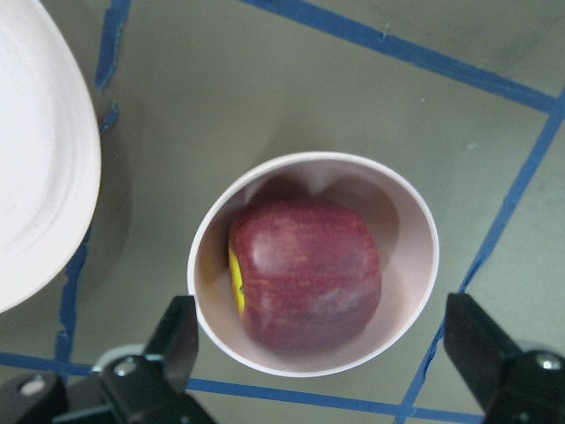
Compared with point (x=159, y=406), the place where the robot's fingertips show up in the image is higher.
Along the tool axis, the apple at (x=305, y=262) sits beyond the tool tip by 2.2 centimeters.
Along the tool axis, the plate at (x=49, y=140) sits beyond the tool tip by 5.2 centimeters.
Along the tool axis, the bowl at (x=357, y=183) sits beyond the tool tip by 6.3 centimeters.
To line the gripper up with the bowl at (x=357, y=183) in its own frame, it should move 2.2 centimeters to the right and 4.1 centimeters up.
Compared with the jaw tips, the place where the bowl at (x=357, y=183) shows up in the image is higher.
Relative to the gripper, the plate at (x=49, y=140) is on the left.
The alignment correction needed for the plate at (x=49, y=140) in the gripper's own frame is 12.9 centimeters to the left and 6.3 centimeters up.
